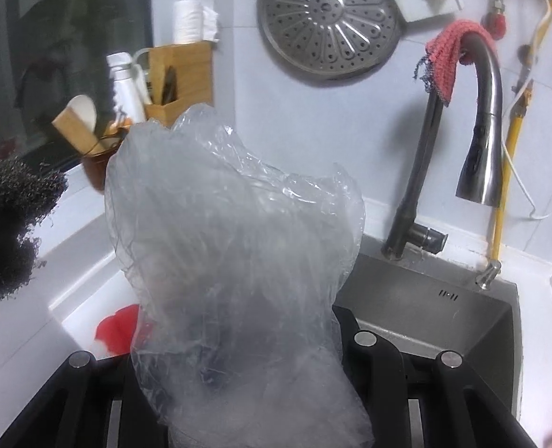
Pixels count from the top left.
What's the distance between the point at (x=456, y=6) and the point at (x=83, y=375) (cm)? 60 cm
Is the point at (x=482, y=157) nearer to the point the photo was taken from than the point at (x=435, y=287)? yes
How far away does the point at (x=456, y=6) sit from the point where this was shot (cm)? 31 cm
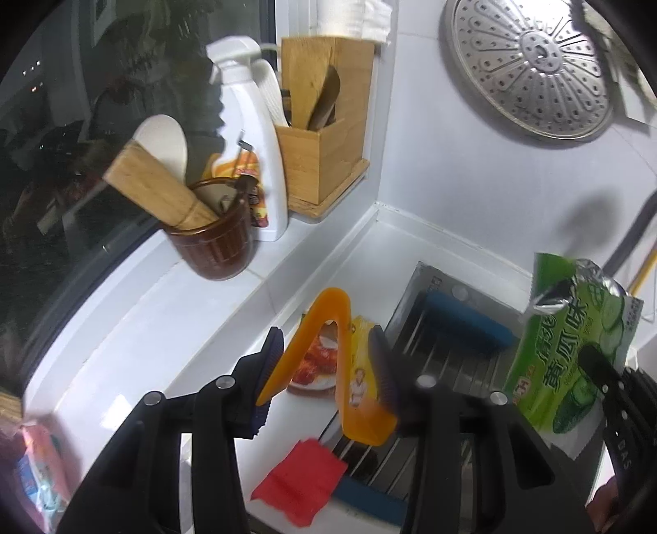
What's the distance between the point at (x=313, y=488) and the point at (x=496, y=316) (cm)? 42 cm
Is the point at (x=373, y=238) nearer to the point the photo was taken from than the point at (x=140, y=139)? no
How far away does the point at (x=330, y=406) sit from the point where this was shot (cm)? 31 cm
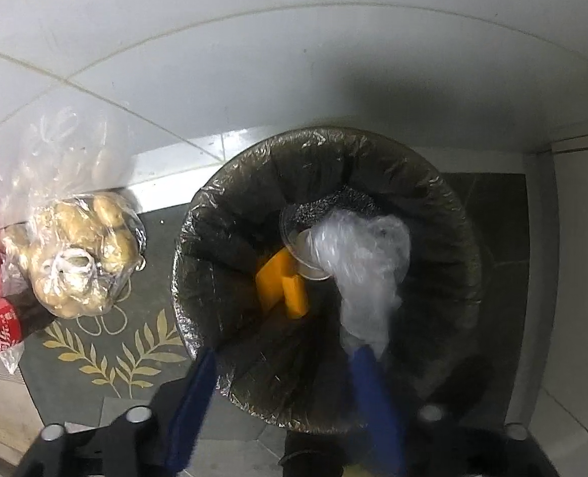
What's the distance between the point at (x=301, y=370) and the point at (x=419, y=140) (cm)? 39 cm
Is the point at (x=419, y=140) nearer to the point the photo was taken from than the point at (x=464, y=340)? no
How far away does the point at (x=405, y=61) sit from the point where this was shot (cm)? 19 cm
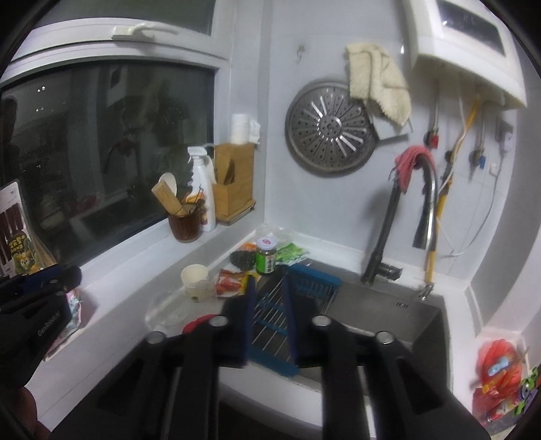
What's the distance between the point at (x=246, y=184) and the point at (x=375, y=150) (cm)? 44 cm
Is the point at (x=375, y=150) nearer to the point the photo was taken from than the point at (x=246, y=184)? yes
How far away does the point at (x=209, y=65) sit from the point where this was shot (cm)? 51 cm
